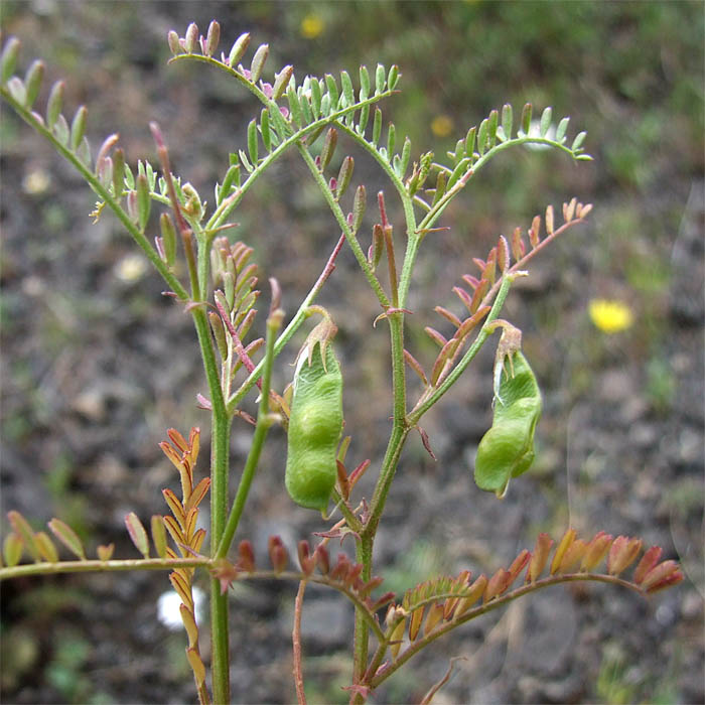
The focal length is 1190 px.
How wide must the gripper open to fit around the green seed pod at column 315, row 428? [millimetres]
roughly 6 mm
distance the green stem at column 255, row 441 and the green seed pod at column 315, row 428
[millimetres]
roughly 12 mm
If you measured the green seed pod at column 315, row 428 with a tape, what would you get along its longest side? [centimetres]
roughly 1.8 cm
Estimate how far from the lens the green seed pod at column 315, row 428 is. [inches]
roughly 5.1 in
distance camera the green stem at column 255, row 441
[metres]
roughly 0.120 m
